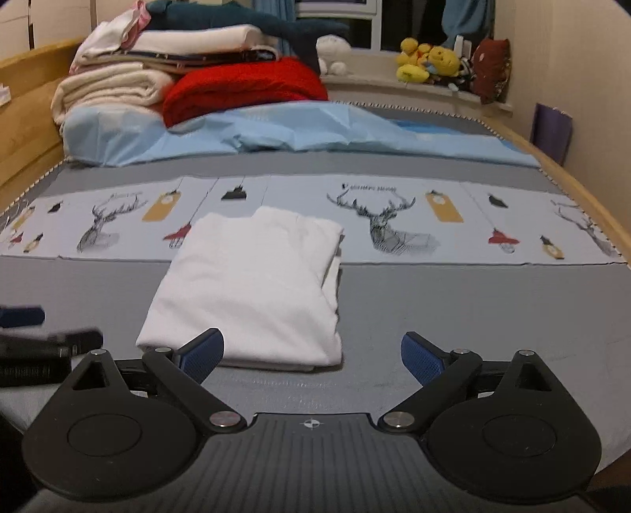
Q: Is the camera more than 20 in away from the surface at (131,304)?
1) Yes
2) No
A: 2)
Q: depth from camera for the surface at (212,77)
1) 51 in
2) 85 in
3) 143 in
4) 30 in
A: 4)
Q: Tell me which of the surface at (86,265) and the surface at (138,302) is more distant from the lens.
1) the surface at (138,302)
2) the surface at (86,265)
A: 2)
